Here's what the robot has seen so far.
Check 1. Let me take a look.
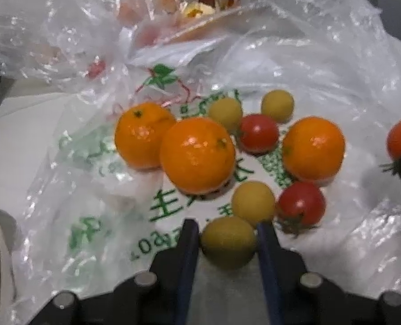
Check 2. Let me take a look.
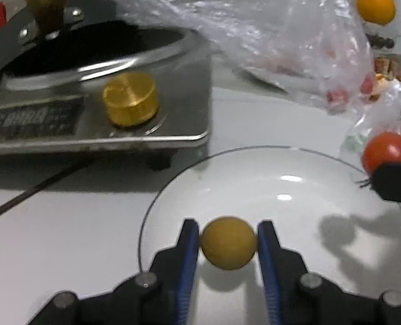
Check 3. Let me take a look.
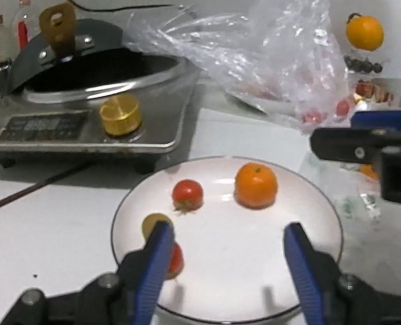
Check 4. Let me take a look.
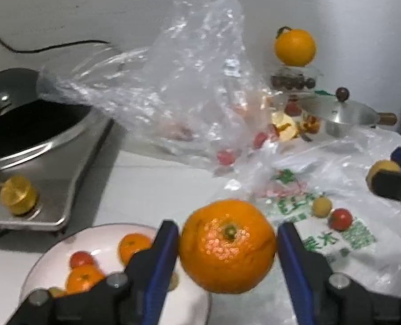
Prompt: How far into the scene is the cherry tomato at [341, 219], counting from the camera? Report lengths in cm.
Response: 28.6 centimeters

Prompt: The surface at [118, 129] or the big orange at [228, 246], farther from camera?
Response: the surface at [118, 129]

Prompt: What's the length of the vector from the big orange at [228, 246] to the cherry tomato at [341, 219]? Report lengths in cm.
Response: 24.1 centimeters

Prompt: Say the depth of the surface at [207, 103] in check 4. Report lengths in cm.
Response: 40.1 centimeters

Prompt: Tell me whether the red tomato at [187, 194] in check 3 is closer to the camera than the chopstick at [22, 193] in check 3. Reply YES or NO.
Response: YES

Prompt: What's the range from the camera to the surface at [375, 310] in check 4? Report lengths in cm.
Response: 6.1 centimeters

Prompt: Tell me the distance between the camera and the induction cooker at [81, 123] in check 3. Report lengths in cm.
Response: 27.0 centimeters

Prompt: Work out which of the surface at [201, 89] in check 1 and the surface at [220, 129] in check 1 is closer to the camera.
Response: the surface at [220, 129] in check 1

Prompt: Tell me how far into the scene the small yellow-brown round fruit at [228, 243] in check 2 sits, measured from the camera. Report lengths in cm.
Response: 11.2 centimeters

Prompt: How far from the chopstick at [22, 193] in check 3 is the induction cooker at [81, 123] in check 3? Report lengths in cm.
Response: 11.7 centimeters

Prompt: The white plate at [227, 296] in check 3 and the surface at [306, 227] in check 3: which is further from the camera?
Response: the surface at [306, 227] in check 3

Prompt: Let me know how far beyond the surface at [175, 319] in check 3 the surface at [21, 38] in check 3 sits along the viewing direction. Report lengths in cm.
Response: 34.6 centimeters

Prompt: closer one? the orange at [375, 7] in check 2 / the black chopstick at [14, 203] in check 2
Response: the black chopstick

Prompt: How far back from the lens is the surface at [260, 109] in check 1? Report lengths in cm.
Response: 21.4 centimeters

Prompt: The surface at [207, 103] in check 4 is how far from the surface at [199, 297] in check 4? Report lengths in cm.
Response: 27.8 centimeters

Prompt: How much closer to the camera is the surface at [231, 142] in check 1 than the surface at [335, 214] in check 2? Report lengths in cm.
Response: 3.2 centimeters

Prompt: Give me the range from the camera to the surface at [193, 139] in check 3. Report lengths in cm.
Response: 38.4 centimeters

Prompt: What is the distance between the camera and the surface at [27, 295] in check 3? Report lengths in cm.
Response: 6.9 centimeters

